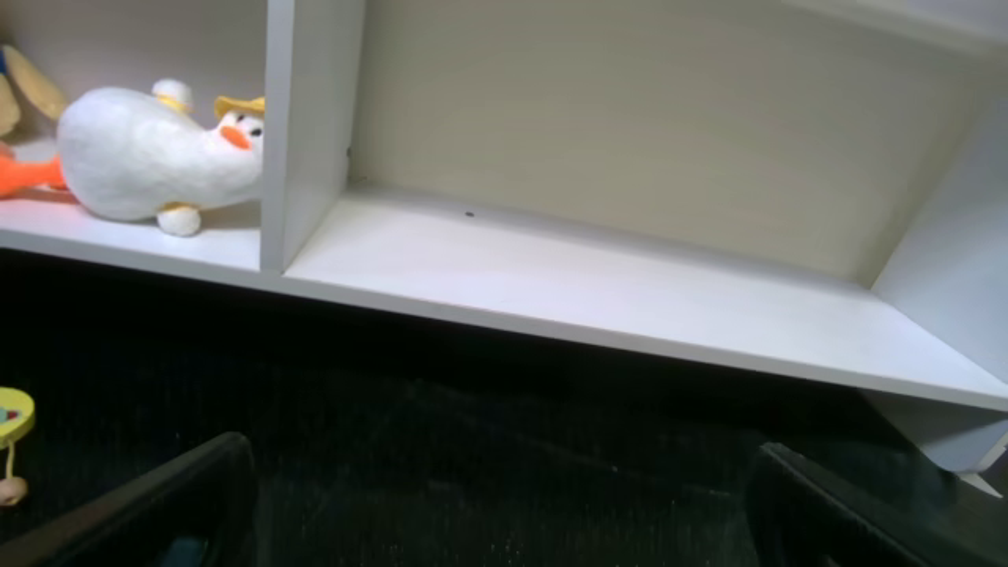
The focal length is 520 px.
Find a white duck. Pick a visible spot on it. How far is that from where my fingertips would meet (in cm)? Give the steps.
Where the fingertips would meet: pixel (502, 447), depth ≈ 9.9 cm
White duck: pixel (151, 167), depth ≈ 28.3 cm
Ahead = object depth − fingertip depth = 28.3 − 9.9 = 18.4 cm
Right of the fingertips ≈ -19.3 cm
Down from the fingertips ≈ -9.7 cm
Straight-line distance = √(ahead² + right² + down²) = √(18.4² + (-19.3)² + (-9.7)²) = 28.4 cm
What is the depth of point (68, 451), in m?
0.270
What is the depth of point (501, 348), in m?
0.442
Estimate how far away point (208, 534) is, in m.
0.082
